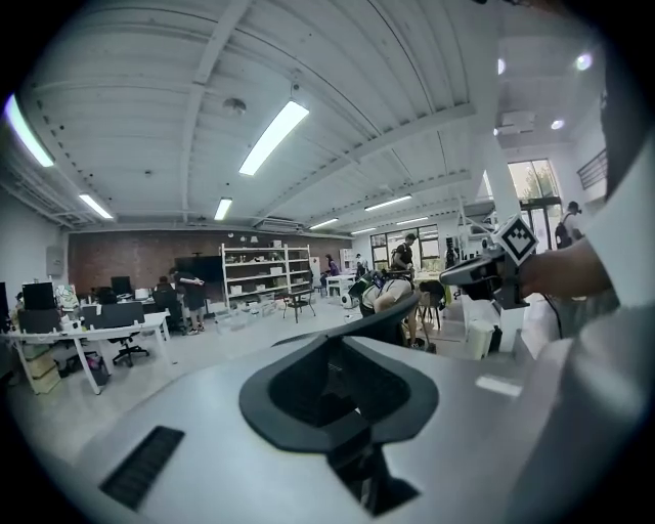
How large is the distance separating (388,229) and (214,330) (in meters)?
5.43

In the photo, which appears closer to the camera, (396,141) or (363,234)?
(396,141)

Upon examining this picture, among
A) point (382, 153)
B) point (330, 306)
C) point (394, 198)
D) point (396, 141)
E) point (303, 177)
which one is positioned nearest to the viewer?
point (396, 141)

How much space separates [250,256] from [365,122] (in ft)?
14.75

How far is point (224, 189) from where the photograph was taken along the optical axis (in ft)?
8.71

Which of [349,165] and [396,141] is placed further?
[349,165]

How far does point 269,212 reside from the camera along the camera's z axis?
12.923ft

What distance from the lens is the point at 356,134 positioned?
177.3 cm

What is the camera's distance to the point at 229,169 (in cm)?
208.5

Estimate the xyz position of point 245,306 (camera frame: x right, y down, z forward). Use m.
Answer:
(-2.512, 1.328, 4.090)

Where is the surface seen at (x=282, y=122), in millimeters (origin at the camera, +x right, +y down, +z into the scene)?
(-413, -1201, 1031)

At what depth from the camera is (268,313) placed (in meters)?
3.92

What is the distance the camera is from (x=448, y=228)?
4.09 m

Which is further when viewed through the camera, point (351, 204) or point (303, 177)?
point (351, 204)

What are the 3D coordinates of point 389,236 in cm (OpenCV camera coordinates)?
(181.9, -76.1, 459.8)

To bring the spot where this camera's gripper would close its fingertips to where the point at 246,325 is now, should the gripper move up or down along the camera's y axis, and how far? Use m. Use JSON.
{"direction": "down", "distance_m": 1.435}

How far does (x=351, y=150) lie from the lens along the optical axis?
210.5 centimetres

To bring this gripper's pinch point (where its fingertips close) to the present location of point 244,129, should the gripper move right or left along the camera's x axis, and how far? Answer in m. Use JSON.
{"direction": "left", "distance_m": 1.058}

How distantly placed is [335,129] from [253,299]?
4.69 meters

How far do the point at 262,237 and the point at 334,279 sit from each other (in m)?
2.72

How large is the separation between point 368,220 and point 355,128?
3275 mm

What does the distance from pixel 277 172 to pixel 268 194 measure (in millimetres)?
967

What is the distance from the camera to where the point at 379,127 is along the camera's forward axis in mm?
1634

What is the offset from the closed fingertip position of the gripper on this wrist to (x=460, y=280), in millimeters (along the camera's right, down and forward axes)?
(242, -15, 137)

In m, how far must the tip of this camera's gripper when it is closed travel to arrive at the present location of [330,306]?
4.33

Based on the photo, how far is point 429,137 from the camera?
173.7 cm

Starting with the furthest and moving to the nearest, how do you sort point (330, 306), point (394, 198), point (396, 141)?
point (330, 306)
point (394, 198)
point (396, 141)
